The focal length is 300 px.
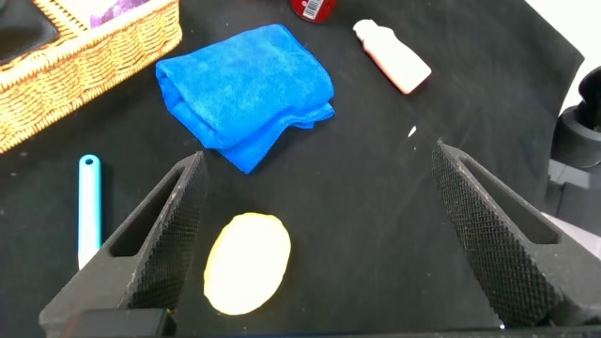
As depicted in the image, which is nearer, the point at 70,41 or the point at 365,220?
the point at 70,41

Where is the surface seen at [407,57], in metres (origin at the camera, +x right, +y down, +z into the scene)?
(0.147, -0.143, 0.393)

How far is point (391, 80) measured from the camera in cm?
39.7

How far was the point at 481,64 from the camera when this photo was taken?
0.485 meters

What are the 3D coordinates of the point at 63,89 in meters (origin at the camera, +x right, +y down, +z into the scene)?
(-0.191, -0.065, 0.248)

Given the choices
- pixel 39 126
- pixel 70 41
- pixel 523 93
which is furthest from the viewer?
pixel 523 93

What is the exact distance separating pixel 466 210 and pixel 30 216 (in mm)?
291

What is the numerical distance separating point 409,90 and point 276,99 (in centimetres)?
19.8

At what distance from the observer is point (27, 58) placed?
0.266 m

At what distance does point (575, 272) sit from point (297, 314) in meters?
0.223

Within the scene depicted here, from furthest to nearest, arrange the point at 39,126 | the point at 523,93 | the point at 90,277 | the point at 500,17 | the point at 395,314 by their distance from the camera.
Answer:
the point at 500,17 > the point at 523,93 > the point at 395,314 > the point at 39,126 > the point at 90,277

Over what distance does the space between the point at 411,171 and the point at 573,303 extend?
0.307 meters

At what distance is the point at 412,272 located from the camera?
12.19 inches

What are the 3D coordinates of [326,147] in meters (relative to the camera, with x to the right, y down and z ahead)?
(0.035, -0.022, 0.332)

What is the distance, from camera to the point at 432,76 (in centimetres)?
43.6

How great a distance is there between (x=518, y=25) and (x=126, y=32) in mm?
663

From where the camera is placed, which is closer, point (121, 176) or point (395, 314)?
point (121, 176)

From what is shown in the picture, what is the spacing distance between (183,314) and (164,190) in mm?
187

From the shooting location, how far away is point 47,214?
0.767 feet

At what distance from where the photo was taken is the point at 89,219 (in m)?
0.232

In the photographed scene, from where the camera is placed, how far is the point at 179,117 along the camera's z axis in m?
0.286

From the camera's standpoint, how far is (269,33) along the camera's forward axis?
1.088 ft

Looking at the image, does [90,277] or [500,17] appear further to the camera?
[500,17]
